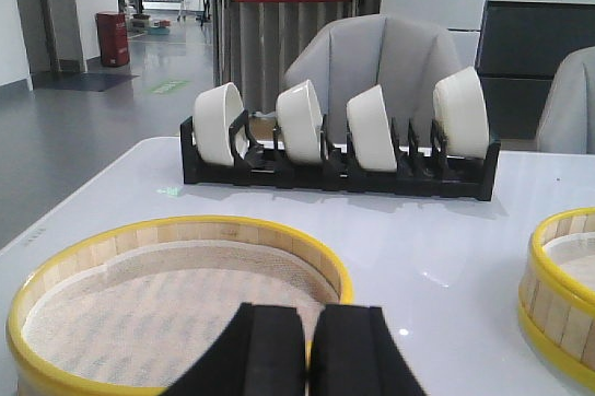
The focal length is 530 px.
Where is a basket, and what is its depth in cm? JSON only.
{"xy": [113, 318], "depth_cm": 39.9}
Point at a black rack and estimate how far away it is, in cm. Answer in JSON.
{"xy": [435, 175], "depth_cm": 70.0}
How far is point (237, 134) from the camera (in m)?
0.744
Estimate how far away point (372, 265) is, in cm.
52.7
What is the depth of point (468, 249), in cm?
56.2
